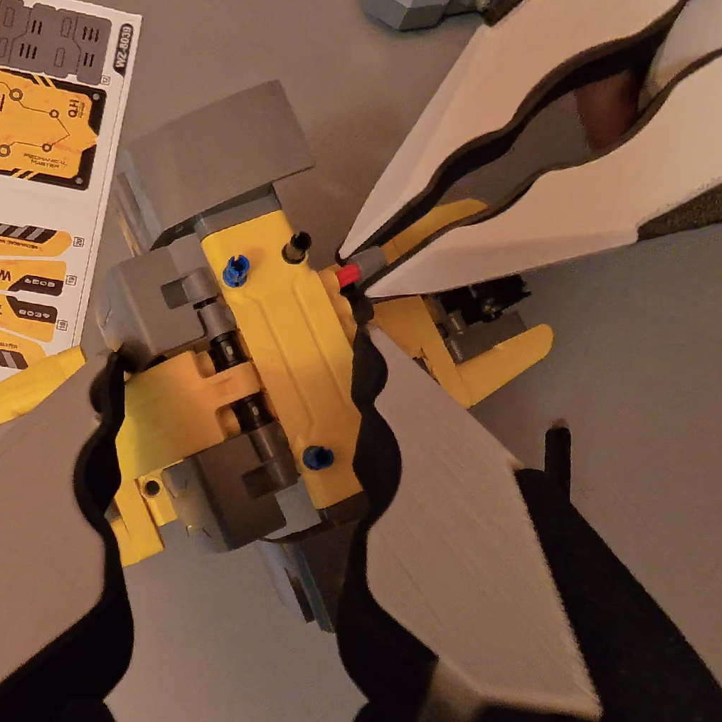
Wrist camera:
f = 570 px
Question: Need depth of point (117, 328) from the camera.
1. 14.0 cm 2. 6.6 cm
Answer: 1.

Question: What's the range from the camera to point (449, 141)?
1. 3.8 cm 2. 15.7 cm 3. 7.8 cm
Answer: 2.

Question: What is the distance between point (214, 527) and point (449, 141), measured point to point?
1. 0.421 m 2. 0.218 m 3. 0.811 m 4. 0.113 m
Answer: 4.

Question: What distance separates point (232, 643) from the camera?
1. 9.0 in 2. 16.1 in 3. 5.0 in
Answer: 1.

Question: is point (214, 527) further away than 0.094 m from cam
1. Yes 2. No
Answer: 1.

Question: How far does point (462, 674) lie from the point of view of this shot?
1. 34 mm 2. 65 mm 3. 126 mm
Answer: 2.

